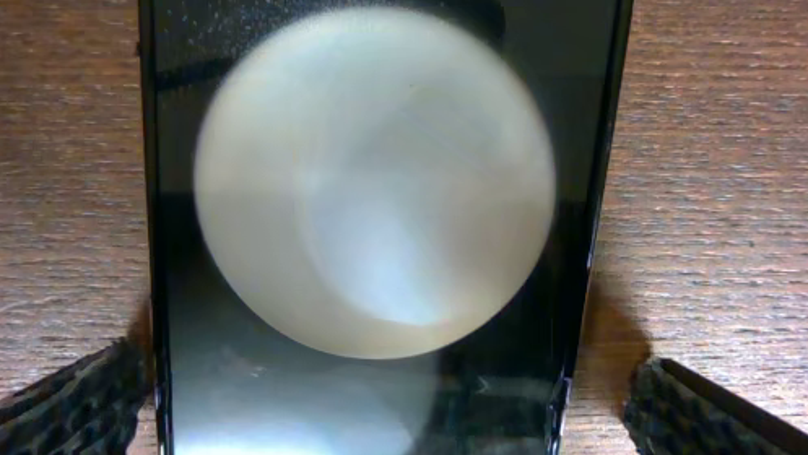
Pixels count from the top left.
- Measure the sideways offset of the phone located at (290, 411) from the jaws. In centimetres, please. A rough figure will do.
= left: 2
